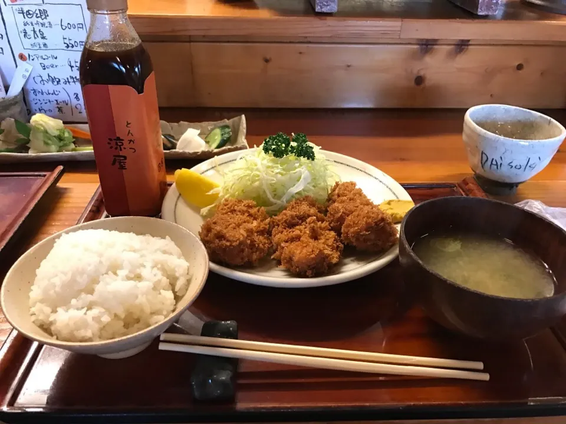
> Please tell me how long the white oval plate at 269,267 is.
8.5 inches, roughly.
> What's your best estimate of how long the wooden chopstick at 326,363 is?
Roughly 9.2 inches.
> 2 inches of clearance, enough for the chopstick rest at 215,367?
yep
> Need to know the nearer one: the shredded cabbage at 275,180 or the fried pork cutlet at 237,233.
The fried pork cutlet is closer.
> real length of the shredded cabbage at 275,180?
Estimated 4.8 inches.
